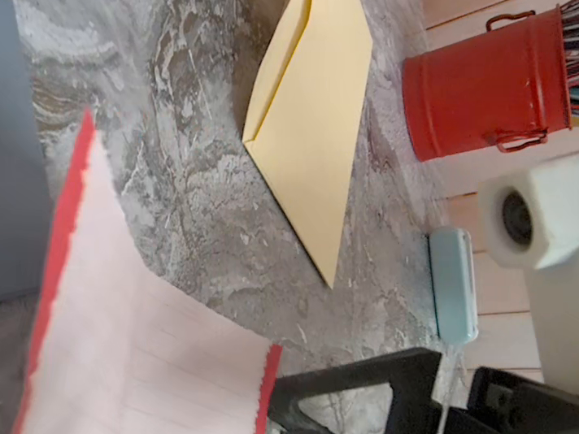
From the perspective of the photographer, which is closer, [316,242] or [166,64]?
[166,64]

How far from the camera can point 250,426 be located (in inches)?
8.64

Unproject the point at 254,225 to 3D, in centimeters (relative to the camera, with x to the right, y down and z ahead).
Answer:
(-1.8, 0.5, 25.5)

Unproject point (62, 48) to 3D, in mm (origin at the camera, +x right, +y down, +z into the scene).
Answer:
(-69, -47, 160)

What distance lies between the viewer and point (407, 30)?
0.577 meters

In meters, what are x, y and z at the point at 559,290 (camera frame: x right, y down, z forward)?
(0.084, 0.024, 0.202)

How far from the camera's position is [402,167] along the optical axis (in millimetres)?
504

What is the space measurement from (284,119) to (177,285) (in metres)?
0.127

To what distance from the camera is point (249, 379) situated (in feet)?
0.733

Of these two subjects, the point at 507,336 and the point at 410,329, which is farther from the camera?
the point at 507,336

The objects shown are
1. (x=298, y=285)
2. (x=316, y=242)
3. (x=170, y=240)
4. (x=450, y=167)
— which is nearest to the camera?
(x=170, y=240)

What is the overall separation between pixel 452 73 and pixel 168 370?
1.354 feet

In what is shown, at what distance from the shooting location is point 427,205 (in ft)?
1.887

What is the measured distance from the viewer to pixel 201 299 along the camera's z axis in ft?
0.682

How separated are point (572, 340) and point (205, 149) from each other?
0.465 ft

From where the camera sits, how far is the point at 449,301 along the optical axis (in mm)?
549

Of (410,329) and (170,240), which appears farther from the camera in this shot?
(410,329)

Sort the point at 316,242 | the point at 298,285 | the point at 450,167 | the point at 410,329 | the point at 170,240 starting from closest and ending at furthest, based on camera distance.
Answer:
the point at 170,240 → the point at 298,285 → the point at 316,242 → the point at 410,329 → the point at 450,167

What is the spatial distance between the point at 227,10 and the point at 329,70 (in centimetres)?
11.9

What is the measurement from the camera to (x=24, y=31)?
0.484ft

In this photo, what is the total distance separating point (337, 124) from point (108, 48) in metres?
0.205

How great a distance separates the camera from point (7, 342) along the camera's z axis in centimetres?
12.5

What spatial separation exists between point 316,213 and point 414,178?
23.9cm
